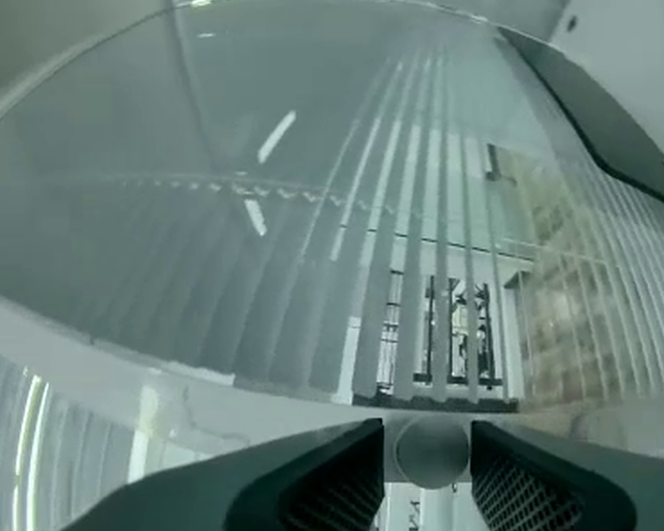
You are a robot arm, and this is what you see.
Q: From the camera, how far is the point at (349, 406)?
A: approx. 11.1 cm
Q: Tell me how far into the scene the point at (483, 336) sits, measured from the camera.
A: approx. 14.8 cm
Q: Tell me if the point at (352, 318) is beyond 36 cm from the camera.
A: no
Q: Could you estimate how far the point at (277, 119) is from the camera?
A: approx. 29.9 cm
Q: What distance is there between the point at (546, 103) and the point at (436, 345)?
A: approx. 40.8 cm
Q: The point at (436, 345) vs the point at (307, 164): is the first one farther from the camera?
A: no
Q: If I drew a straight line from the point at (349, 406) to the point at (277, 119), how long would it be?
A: approx. 30.0 cm
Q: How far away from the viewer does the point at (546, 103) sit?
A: approx. 28.7 cm
